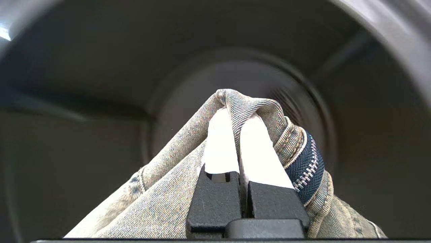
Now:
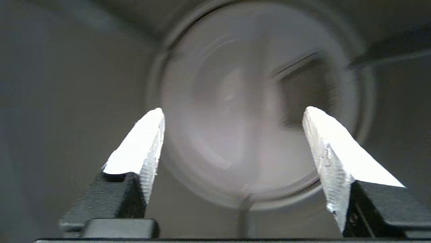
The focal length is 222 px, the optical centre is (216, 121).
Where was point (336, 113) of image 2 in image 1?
hidden
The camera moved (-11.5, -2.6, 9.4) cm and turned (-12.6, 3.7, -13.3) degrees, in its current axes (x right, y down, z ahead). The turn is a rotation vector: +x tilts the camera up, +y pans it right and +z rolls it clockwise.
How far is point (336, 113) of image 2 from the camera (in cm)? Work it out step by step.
In image 1: hidden, so can't triangulate
Depth by eye: about 64.0 cm
